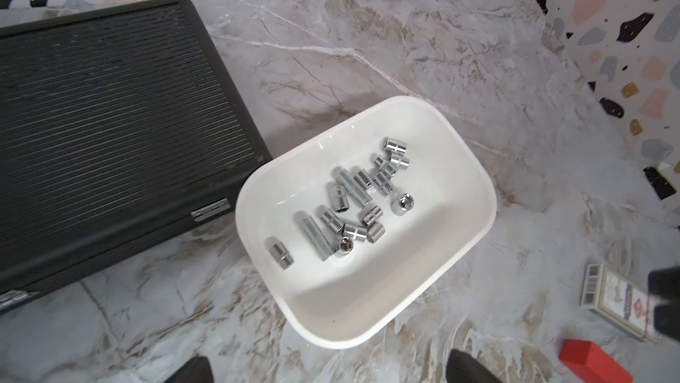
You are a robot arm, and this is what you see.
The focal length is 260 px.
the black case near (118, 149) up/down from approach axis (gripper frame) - Up by 4.3 centimetres
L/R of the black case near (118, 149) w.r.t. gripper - Left
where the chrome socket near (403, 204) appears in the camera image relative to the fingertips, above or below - Above
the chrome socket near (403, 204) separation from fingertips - 23.2 centimetres
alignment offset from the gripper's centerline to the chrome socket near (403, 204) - Right by 8.6 centimetres, down by 3.0 centimetres
